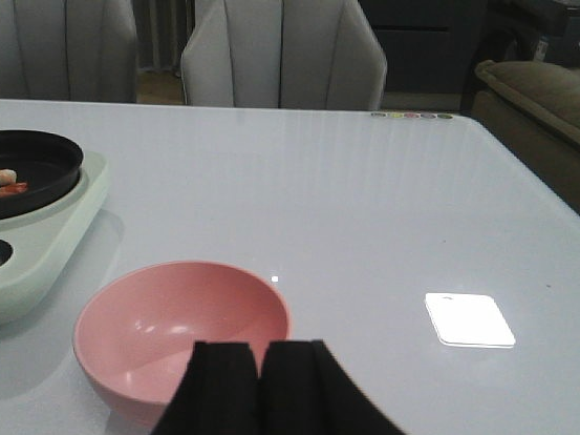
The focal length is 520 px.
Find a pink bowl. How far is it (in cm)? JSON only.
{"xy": [140, 326], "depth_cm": 36.4}
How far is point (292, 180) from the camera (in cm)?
65.7
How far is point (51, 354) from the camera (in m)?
0.382
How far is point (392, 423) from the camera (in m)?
0.081
